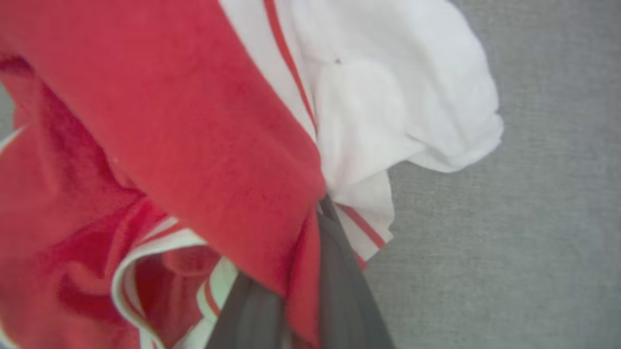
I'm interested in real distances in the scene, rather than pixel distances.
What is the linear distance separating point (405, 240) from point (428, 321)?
0.126ft

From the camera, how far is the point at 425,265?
0.351ft

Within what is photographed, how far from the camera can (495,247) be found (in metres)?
0.106

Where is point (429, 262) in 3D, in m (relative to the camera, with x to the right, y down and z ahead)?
(0.055, 0.044, 0.107)

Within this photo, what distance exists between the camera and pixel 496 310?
0.344 feet

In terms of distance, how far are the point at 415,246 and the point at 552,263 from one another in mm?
67

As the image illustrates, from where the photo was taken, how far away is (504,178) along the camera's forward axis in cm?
10.9

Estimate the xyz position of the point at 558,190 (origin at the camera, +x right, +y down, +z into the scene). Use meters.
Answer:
(0.119, 0.011, 0.108)

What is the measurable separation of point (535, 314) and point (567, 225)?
4.5 centimetres

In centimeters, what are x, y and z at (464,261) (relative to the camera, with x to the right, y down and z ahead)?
(7.1, 4.3, 10.7)

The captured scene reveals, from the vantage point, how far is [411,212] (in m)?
0.109

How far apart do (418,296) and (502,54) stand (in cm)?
12.5

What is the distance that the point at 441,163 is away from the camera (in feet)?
0.345

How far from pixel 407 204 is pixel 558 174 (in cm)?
7.5

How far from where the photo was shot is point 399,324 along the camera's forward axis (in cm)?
10.6

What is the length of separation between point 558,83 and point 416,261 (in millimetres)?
115

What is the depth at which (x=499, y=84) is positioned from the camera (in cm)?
11.3

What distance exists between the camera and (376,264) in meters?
0.108
